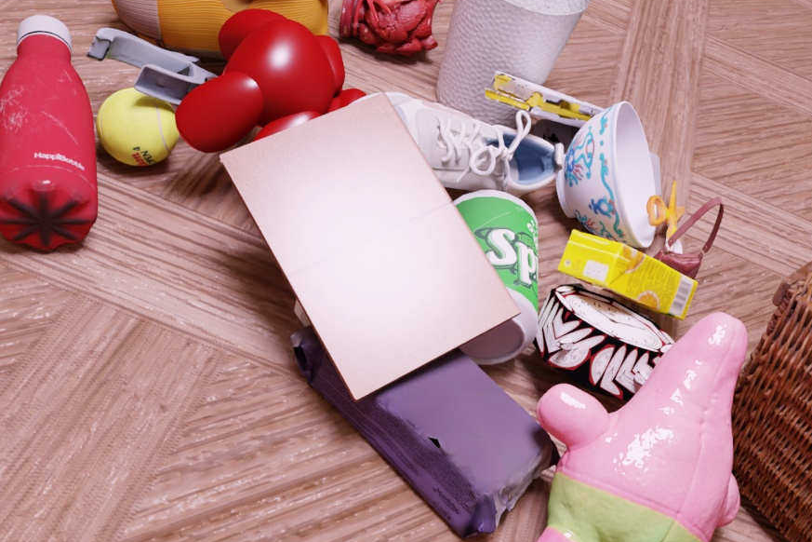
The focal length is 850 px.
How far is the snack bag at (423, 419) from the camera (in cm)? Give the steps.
Edge pixels: (301, 329), (498, 526)
Actual size across the view ~ 20.8 cm
Size in pixels = sqrt((498 - 301)**2 + (526 - 329)**2) = 279 px
Depth = focal length * actual size / size in pixels = 850 * 20.8 / 279 = 63.4 cm
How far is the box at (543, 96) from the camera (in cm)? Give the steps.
Edge pixels: (491, 85), (588, 120)
Actual size across the view ~ 10.6 cm
Size in pixels = sqrt((588 - 491)**2 + (120 - 85)**2) = 103 px
Depth = focal length * actual size / size in pixels = 850 * 10.6 / 103 = 87.5 cm
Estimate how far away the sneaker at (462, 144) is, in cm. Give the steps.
Edge pixels: (383, 94), (563, 160)
Actual size across the view ~ 17.0 cm
Size in pixels = sqrt((563 - 383)**2 + (160 - 94)**2) = 192 px
Depth = focal length * actual size / size in pixels = 850 * 17.0 / 192 = 75.3 cm
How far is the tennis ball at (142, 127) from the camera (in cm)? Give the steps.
Edge pixels: (95, 127), (176, 127)
Actual size across the view ~ 6.9 cm
Size in pixels = 176 - 95 = 81 px
Depth = focal length * actual size / size in pixels = 850 * 6.9 / 81 = 72.4 cm
